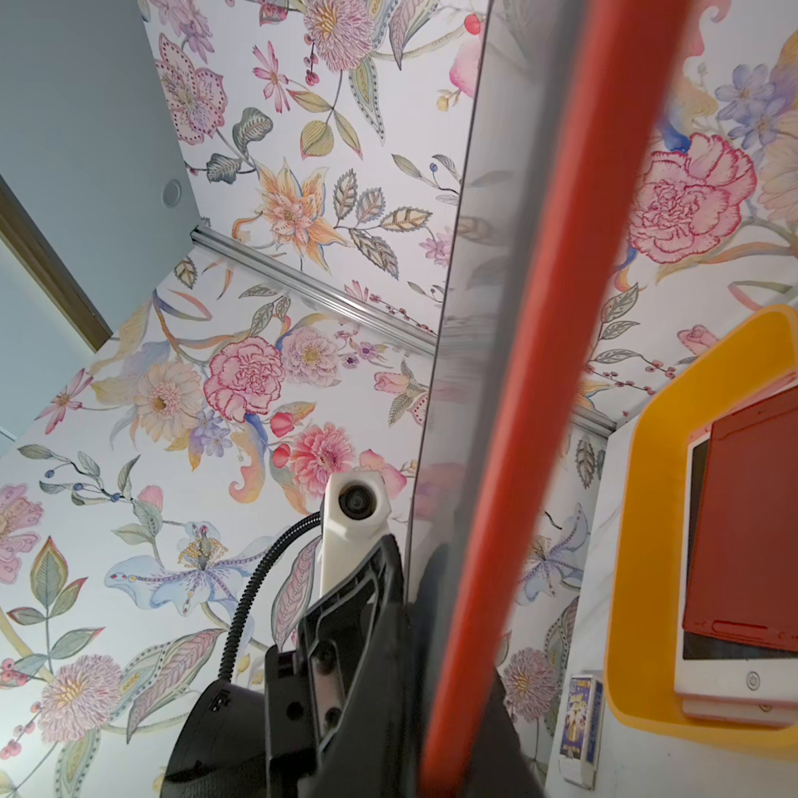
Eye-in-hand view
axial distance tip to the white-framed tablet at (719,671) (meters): 0.18
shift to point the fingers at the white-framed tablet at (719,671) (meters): 0.26 to the right / 0.29 down
